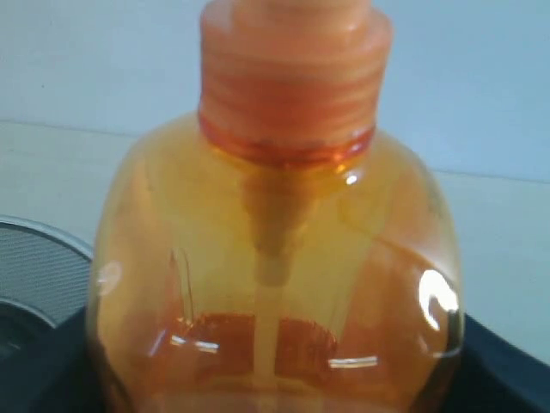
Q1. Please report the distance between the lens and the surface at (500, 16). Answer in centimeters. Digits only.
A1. 24.0

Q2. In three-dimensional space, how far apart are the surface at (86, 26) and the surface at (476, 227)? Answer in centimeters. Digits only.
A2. 26.0

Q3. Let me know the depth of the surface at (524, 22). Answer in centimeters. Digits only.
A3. 24.0

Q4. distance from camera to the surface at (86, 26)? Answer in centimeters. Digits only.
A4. 24.5

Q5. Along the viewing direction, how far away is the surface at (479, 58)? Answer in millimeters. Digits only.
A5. 254

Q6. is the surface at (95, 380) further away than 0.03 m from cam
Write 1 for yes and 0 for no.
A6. 1

